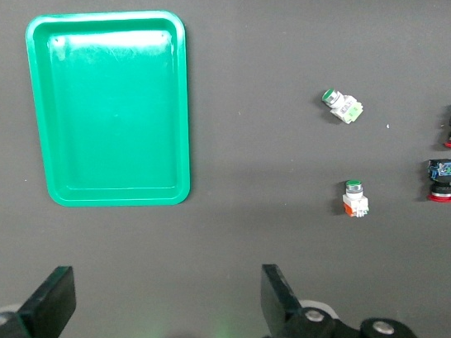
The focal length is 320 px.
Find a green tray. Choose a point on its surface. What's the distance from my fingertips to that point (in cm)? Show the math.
Where the fingertips would meet: at (169, 286), depth ≈ 16.4 cm
Green tray: at (108, 71), depth ≈ 56.1 cm
Forward = object depth - fingertip depth = 56.1 - 16.4 = 39.7 cm
Right of the fingertips ≈ -13.1 cm
Down from the fingertips ≈ -22.7 cm
Distance = √(forward² + right² + down²) = √(39.7² + (-13.1)² + (-22.7)²) = 47.6 cm
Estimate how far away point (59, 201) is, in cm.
59.7
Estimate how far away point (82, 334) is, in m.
0.708
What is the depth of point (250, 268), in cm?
65.1
